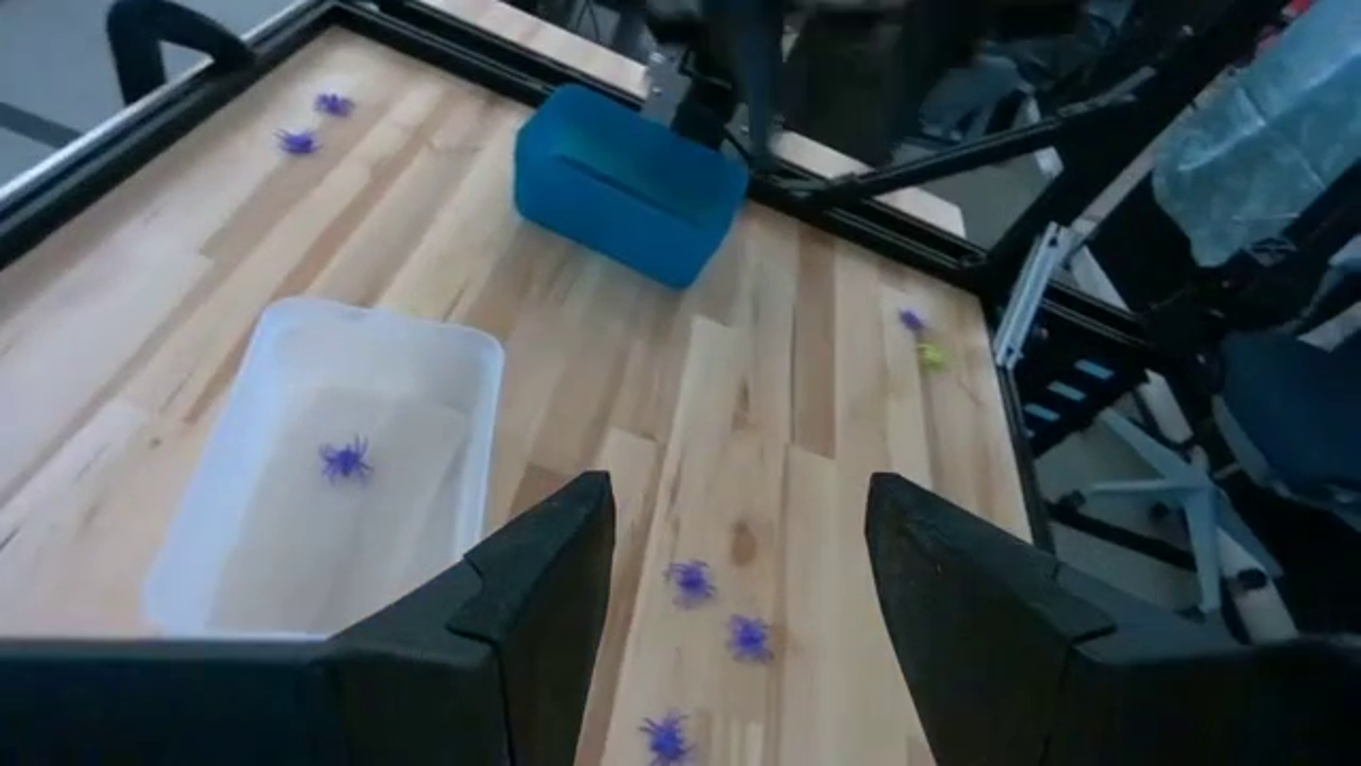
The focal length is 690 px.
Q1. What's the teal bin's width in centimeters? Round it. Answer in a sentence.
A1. Edge to edge, the teal bin spans 18 cm.

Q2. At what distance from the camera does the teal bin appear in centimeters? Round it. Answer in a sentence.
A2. The range from the camera to the teal bin is 54 cm.

